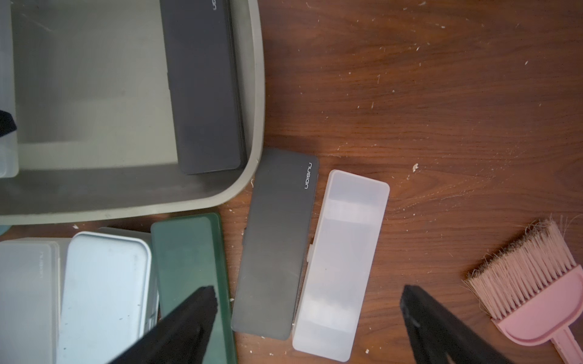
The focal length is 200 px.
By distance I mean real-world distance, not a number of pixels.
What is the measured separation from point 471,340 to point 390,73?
10.51 inches

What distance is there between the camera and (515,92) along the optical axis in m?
0.258

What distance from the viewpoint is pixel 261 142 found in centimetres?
19.1

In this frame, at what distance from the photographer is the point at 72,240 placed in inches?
8.71

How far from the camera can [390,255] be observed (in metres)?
0.257

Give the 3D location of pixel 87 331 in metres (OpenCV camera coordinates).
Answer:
(-0.229, 0.149, 0.220)

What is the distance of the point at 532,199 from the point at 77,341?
554 mm

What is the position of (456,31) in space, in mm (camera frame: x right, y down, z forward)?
(200, -179, 258)

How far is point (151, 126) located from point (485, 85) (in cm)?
42.1

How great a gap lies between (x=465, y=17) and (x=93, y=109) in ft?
1.569

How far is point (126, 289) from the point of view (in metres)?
0.222

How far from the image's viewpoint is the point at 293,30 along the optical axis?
0.837 feet

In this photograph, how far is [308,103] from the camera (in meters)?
0.255

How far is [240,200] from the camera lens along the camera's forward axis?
0.836 ft

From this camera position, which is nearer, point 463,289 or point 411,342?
point 411,342

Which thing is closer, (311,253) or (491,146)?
(311,253)

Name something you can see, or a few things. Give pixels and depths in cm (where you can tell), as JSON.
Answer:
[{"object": "dark grey case", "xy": [277, 246], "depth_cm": 22.9}, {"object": "pink brush", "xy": [530, 284], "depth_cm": 24.7}, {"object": "clear case", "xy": [344, 261]}, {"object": "table", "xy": [441, 110], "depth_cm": 25.8}]

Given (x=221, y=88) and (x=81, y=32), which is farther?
(x=81, y=32)
